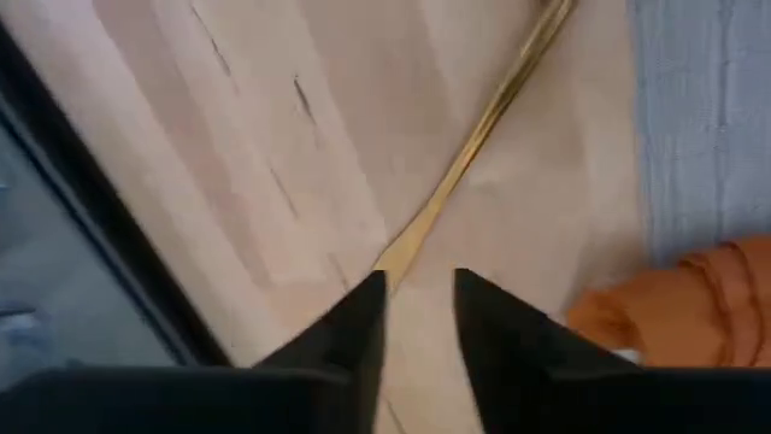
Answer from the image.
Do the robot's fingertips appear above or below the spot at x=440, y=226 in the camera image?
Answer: below
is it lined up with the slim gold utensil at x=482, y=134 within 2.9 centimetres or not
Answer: no
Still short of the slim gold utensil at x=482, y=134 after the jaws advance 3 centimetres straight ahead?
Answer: yes
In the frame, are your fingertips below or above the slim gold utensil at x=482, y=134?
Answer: below
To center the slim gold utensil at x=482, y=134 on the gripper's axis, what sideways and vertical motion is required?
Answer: right: 2.6 centimetres, up: 3.5 centimetres
